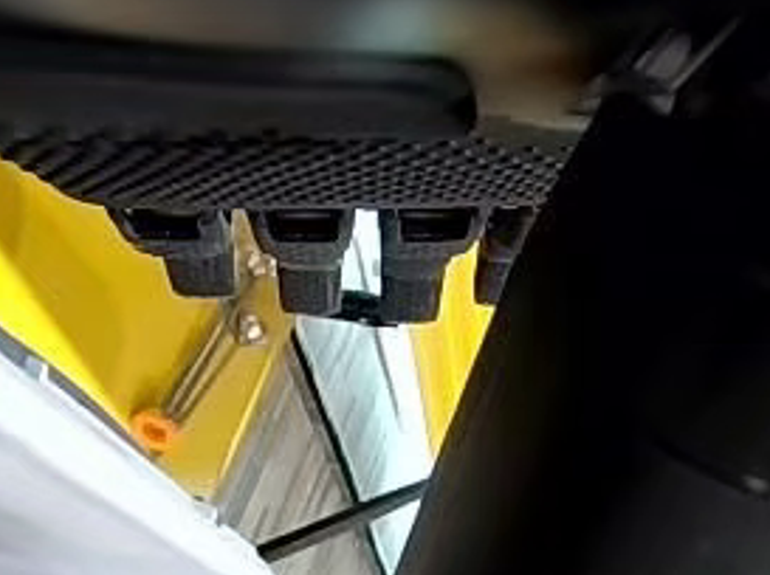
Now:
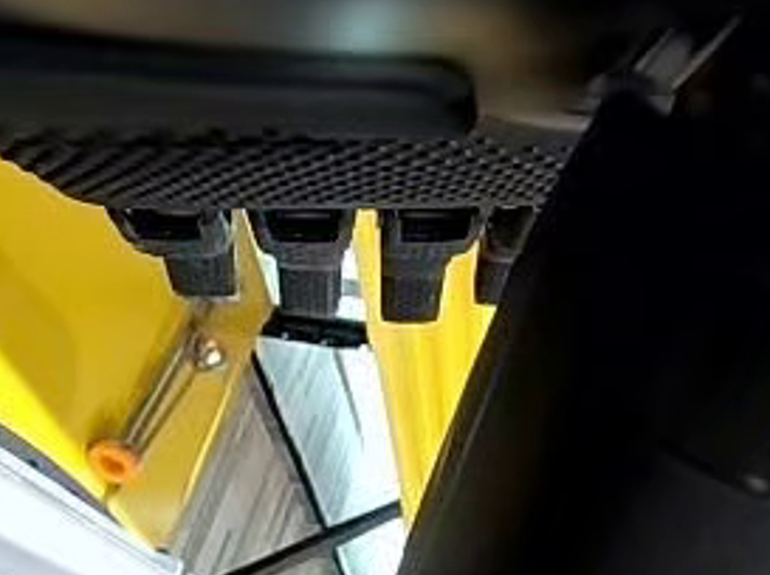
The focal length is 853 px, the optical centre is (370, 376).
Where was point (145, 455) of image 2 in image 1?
[186, 423]
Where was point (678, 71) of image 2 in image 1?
on the gripper
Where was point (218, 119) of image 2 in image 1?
on the gripper
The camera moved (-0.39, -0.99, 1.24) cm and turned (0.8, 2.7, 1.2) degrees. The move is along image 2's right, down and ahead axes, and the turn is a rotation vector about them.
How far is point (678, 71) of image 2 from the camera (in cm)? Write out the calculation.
Match in image 1: it moves with the camera, so can't triangulate
Depth ≈ 6.0 cm
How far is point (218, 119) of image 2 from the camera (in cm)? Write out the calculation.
Match in image 1: it moves with the camera, so can't triangulate
Depth ≈ 6.7 cm
